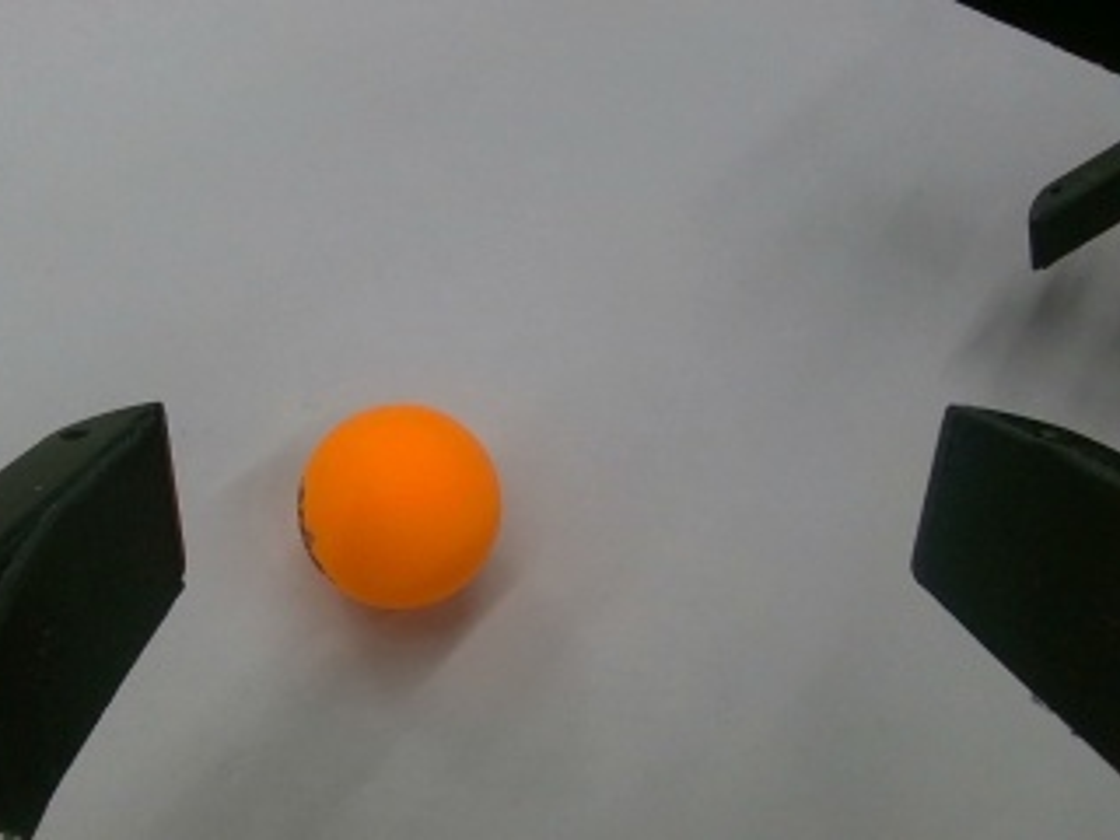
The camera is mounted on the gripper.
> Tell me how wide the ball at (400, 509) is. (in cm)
It measures about 3.9 centimeters.
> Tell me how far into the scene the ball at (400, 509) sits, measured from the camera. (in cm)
Somewhere near 13.9 centimeters.
